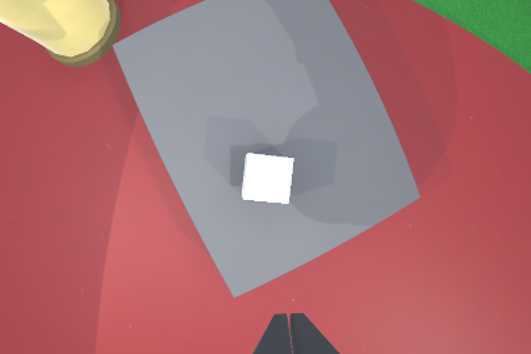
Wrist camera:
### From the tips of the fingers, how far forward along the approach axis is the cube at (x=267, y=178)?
13.6 centimetres

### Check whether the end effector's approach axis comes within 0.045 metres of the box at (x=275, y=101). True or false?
false

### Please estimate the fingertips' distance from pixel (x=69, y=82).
32.6 centimetres

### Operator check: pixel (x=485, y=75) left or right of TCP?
right

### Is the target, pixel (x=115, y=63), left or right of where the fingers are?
left

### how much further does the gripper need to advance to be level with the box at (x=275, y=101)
18.1 centimetres

